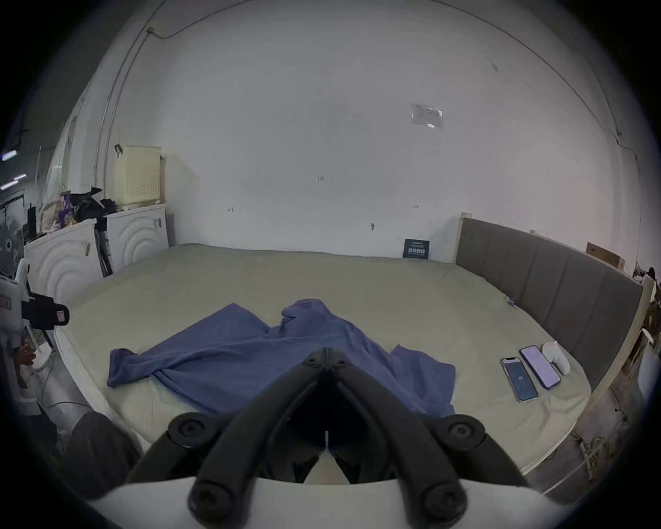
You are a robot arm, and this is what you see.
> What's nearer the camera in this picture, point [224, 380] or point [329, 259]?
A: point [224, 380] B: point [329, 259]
A
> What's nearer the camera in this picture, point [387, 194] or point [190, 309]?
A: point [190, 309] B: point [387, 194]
A
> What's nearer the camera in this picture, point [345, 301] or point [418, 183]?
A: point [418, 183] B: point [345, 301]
B
